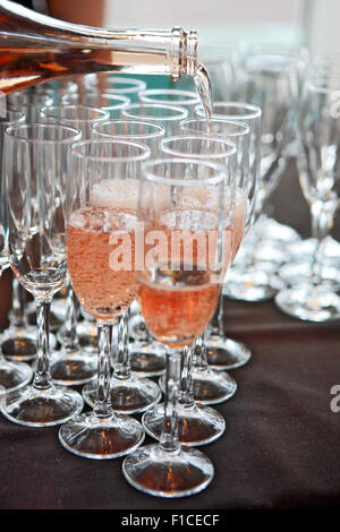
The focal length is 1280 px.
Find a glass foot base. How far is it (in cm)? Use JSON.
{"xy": [168, 471], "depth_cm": 78.1}
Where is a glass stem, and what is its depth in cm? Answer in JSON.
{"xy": [171, 404], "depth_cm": 78.8}
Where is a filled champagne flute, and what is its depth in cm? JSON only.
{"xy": [177, 299], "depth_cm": 72.8}
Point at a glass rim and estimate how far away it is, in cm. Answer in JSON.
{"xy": [184, 181], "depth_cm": 70.6}
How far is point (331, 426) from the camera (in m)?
0.836
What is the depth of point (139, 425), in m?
0.844
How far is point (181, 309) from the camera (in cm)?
73.2
